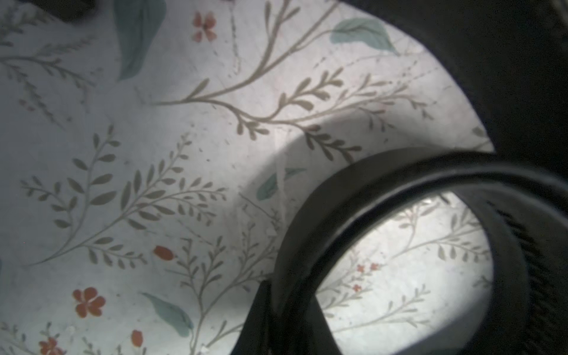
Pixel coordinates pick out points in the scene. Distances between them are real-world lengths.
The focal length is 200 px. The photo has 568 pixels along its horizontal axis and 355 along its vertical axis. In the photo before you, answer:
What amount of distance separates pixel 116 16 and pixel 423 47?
11.9 centimetres

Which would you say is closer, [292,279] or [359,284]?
[292,279]

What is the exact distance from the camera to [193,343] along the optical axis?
0.338ft

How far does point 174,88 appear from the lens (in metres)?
0.08

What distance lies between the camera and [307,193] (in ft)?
0.29

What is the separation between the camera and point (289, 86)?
0.264ft

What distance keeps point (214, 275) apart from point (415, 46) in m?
0.13

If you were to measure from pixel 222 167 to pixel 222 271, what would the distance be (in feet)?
0.15

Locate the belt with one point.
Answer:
[384, 180]

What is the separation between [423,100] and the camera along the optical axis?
81 mm

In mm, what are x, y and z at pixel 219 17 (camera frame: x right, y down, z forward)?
(-25, -57, 76)

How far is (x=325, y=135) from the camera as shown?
0.08 metres

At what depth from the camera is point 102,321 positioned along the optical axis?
0.10 m

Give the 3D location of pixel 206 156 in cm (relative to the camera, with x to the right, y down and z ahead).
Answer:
(-3.3, -0.8, 8.6)

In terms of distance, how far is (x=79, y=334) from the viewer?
102 mm

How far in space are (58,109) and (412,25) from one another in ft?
0.48

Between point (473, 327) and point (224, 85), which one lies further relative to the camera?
point (473, 327)
